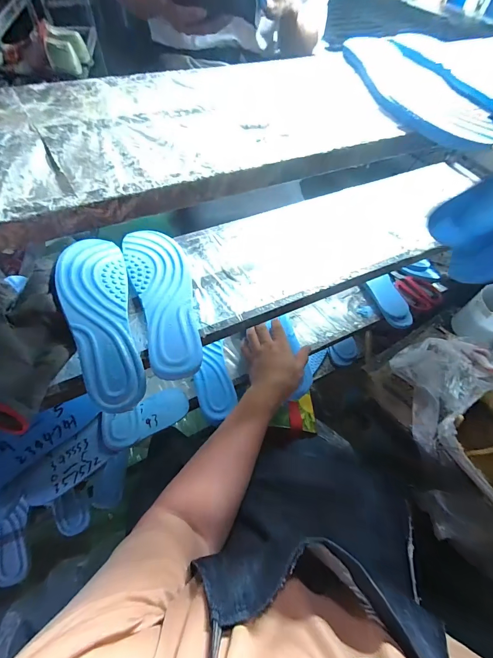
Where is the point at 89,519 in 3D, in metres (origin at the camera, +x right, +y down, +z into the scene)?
(-0.306, 0.370, 0.591)

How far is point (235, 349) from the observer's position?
59.3 centimetres

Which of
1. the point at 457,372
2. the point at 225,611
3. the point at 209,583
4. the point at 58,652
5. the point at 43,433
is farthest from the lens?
the point at 457,372

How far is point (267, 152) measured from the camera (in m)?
0.244

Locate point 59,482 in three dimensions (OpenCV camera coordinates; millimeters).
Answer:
(-271, 222, 439)

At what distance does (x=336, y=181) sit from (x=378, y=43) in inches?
17.21

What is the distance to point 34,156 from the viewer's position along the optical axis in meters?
0.217

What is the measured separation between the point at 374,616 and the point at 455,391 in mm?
370

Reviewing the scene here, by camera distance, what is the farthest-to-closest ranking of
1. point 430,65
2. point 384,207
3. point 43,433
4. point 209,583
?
point 384,207, point 43,433, point 430,65, point 209,583

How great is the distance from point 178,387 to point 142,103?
405 millimetres

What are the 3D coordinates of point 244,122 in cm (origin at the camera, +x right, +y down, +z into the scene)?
(-0.2, -18.3, 26.9)

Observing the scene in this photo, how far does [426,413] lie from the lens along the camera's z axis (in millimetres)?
510

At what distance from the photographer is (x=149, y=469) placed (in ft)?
2.173

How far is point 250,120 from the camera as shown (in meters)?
0.272

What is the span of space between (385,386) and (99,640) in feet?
1.716

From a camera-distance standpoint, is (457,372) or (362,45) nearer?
(362,45)

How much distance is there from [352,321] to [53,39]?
1.187 metres

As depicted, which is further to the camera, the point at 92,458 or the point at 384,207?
the point at 384,207

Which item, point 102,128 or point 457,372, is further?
point 457,372

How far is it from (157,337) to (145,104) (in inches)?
9.17

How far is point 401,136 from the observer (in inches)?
10.91

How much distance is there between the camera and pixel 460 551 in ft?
1.577

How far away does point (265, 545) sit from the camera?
41.7cm
